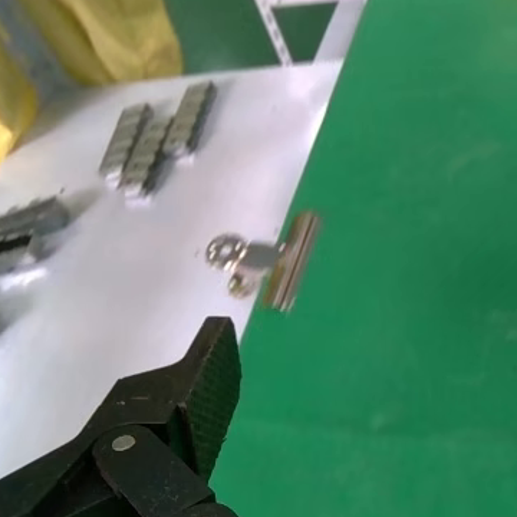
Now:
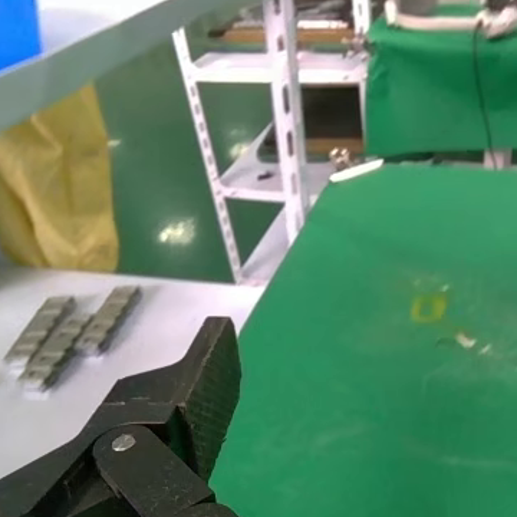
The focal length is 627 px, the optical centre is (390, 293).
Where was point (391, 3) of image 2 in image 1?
out of view
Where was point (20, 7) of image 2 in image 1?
out of view
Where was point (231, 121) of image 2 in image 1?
out of view
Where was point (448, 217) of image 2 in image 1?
out of view
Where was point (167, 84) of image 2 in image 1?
out of view
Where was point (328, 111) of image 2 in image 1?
out of view
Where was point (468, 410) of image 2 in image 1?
out of view
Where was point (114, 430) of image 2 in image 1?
on the gripper
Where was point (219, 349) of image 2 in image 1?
on the gripper
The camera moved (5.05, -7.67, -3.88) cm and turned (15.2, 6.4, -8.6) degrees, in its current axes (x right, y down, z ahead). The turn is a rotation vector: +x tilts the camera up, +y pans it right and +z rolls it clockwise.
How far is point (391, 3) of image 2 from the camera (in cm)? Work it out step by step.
Match in image 1: out of view, so can't triangulate
Depth by eye ≈ 133.9 cm
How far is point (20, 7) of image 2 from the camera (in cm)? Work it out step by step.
Match in image 1: out of view, so can't triangulate
Depth by eye ≈ 27.9 cm
